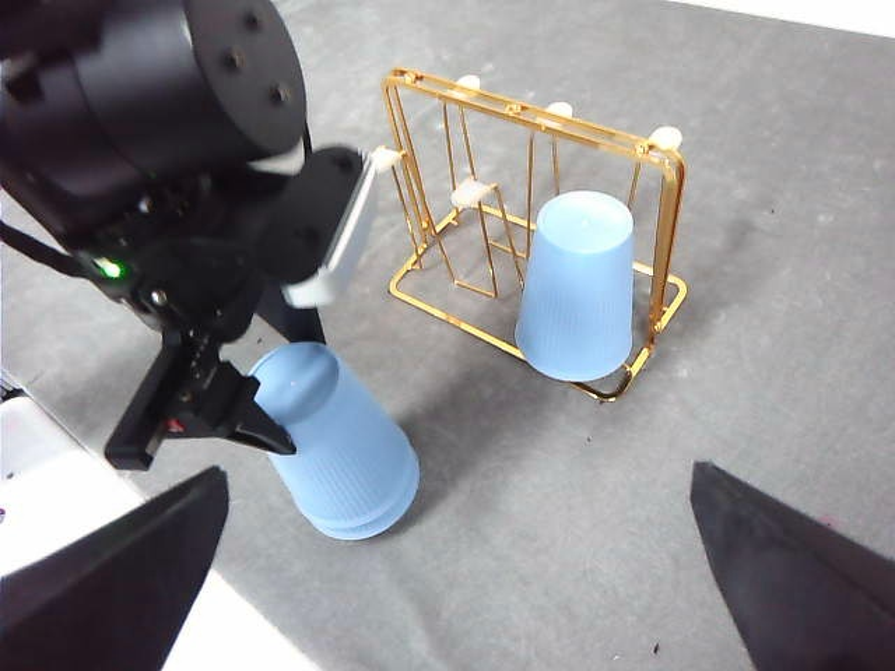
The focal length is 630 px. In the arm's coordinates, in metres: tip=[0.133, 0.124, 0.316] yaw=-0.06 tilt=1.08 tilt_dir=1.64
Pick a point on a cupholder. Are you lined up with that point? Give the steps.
Cupholder: pixel (671, 210)
Spot straight below the gripper: below the image
Offset right in the image ≈ 0.095 m
Offset up in the image ≈ 0.242 m
Image right, in the arm's axes = (cos(yaw), sin(yaw)) = (cos(-0.06), sin(-0.06)) = (0.998, -0.060)
Image up, in the arm's axes = (-sin(yaw), cos(yaw)) = (0.060, 0.998)
Move = offset right × image right + offset up × image up = 0.095 × (0.998, -0.060) + 0.242 × (0.060, 0.998) = (0.109, 0.236) m
Goal = tip + move = (0.133, 0.124) + (0.109, 0.236) = (0.242, 0.360) m
Distance to move = √(0.109² + 0.236²) = 0.260 m
Lined up (within 0.02 m)? 0.260 ≥ 0.02, so no
